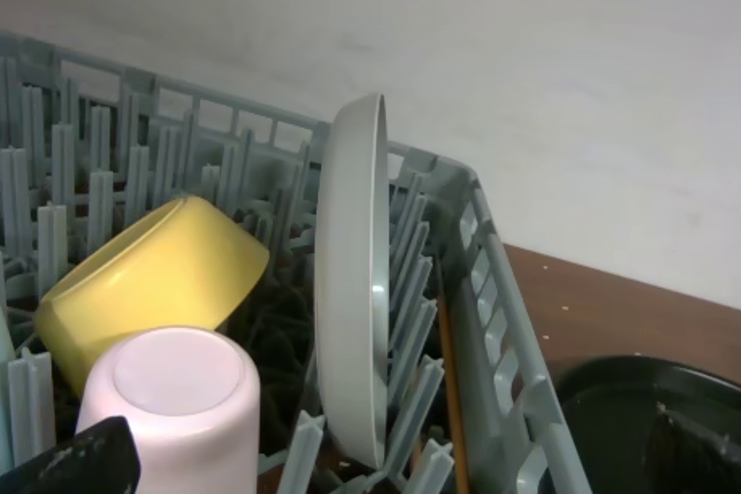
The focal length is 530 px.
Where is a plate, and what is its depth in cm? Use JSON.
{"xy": [352, 226], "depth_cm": 20.1}
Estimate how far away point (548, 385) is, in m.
0.252
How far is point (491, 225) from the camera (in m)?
0.413
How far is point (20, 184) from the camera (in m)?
0.328
